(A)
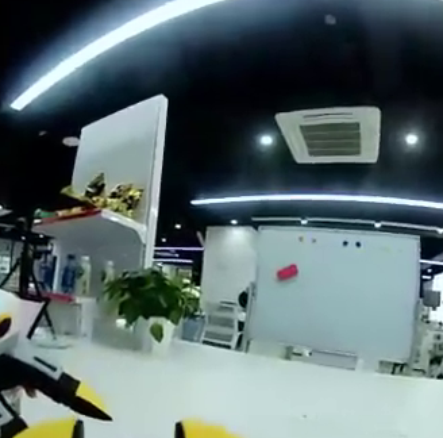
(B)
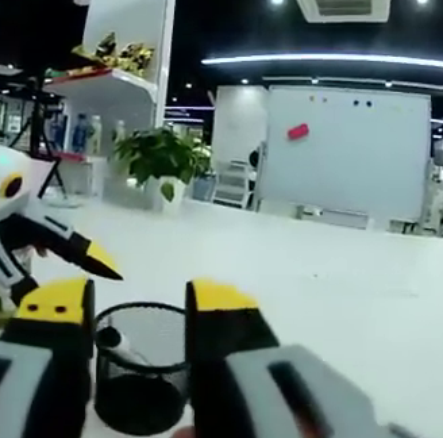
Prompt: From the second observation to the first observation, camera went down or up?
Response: up

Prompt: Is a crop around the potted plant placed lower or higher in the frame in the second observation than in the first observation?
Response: higher

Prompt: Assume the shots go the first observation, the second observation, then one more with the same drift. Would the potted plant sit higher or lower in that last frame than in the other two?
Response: higher

